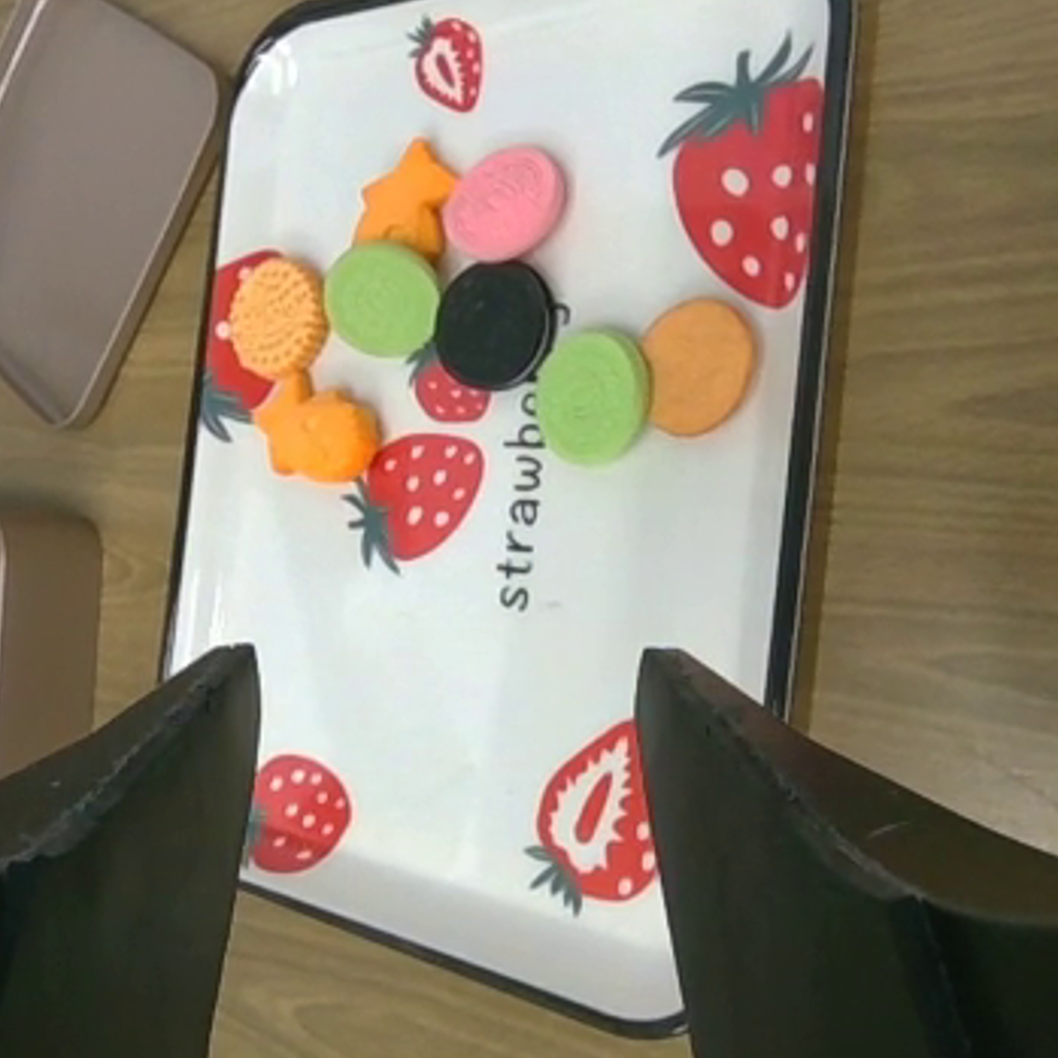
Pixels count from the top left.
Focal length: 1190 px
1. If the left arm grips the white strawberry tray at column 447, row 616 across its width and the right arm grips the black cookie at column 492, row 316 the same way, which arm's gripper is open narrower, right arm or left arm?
right arm
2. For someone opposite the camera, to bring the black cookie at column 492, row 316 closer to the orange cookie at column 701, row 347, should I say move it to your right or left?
left
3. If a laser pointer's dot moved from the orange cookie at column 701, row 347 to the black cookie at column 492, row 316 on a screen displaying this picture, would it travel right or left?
left
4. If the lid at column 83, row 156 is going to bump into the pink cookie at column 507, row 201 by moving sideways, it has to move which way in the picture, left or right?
right
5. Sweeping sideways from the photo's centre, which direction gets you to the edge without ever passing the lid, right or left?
right
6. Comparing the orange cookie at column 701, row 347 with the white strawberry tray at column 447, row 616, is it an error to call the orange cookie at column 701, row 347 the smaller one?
no
